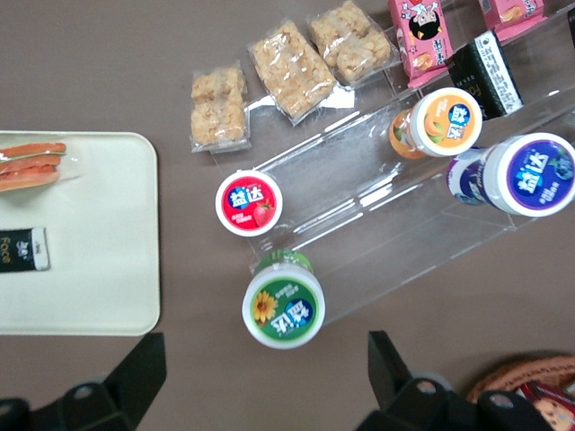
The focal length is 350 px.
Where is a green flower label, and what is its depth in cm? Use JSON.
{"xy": [284, 305], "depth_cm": 22.6}
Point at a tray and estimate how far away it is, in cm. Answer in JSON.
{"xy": [99, 289], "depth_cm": 45.8}
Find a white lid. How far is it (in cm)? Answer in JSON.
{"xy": [244, 220], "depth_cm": 28.3}
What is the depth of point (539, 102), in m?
0.44
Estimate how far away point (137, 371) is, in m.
0.11
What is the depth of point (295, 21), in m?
0.43
